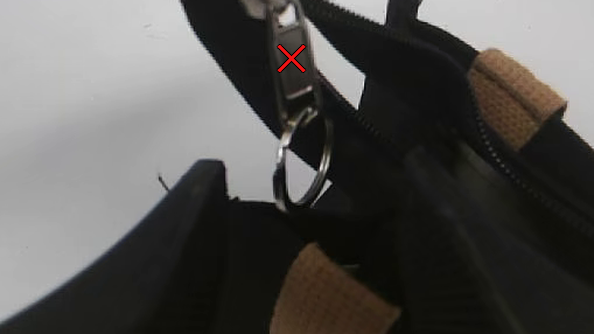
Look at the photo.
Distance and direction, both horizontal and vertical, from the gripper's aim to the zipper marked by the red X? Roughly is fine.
0 cm left, 3 cm up.
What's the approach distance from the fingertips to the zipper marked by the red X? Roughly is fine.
1 cm.
